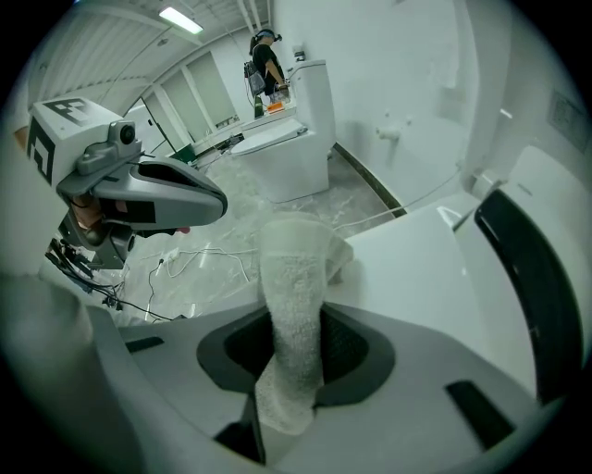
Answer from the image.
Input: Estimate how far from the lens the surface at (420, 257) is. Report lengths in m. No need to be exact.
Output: It's 0.10 metres away.
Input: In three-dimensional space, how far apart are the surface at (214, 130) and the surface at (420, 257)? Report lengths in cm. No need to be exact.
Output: Roughly 453 centimetres.
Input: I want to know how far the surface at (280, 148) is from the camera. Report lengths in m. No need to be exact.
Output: It's about 0.62 metres away.
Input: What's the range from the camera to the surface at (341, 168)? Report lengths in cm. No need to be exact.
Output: 104 centimetres or so.
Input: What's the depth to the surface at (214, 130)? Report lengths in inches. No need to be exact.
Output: About 112 inches from the camera.
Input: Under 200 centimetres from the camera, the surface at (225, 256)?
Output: Yes
